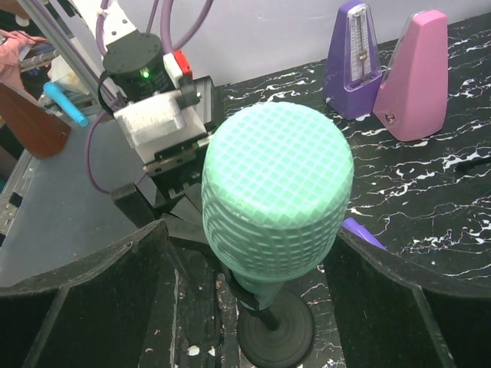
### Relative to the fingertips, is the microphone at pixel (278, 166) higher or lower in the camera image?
higher

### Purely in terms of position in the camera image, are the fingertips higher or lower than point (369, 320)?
higher

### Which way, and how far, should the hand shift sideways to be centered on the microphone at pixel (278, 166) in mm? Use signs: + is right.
10

